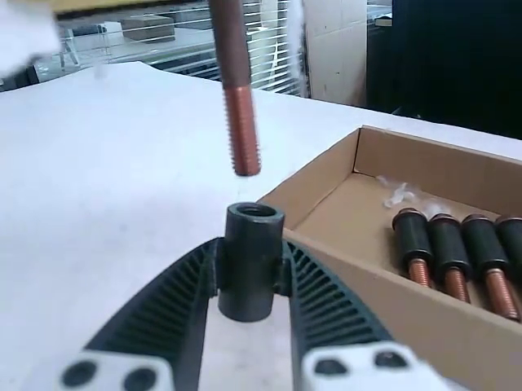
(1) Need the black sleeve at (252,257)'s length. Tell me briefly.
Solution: 40 millimetres, roughly.
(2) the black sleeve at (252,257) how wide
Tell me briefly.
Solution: Close to 20 millimetres.
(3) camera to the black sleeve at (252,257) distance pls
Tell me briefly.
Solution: 116 millimetres from the camera.
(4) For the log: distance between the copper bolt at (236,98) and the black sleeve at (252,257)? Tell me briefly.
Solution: Just about 49 millimetres.
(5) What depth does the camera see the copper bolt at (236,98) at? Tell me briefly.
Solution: Looks like 104 millimetres.
